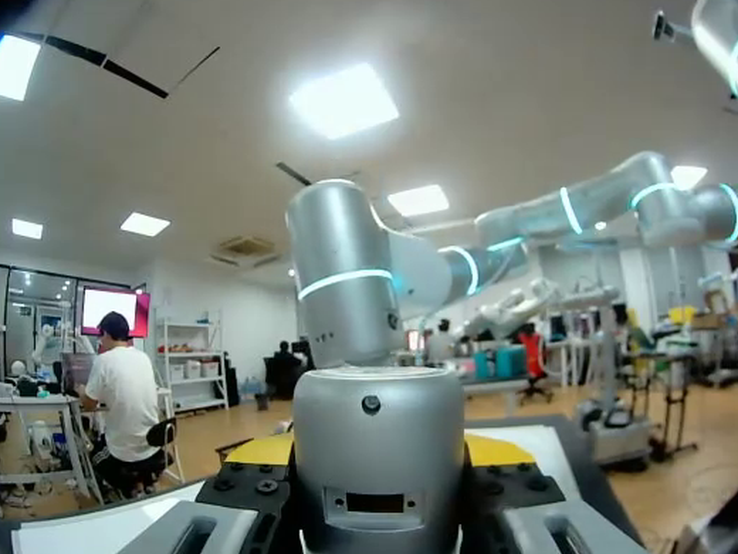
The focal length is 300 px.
Question: Determine whether pixel <444, 350> is positioned at a distance of less than 2 meters from the camera.
A. No
B. Yes
Answer: A

Question: Relative to pixel <318, 213>, how far back does pixel <426, 208> sit?
A. 2.29 meters
B. 3.37 meters
Answer: B

Question: Need depth of pixel <439, 337> from the camera.
A. 4.13 meters
B. 7.20 meters
Answer: A

Question: Let me know the depth of pixel <403, 215>.
A. 3.85 meters
B. 2.37 meters
Answer: A

Question: I want to know how far pixel <444, 350> is from pixel <146, 416>.
A. 7.76 meters
B. 3.67 meters
Answer: B

Question: Quick one: depth of pixel <557, 397>?
A. 12.51 meters
B. 6.29 meters
C. 3.17 meters
Answer: C

Question: Distance from pixel <426, 208> to pixel <557, 397>?
A. 4.30 meters
B. 3.03 meters
Answer: B

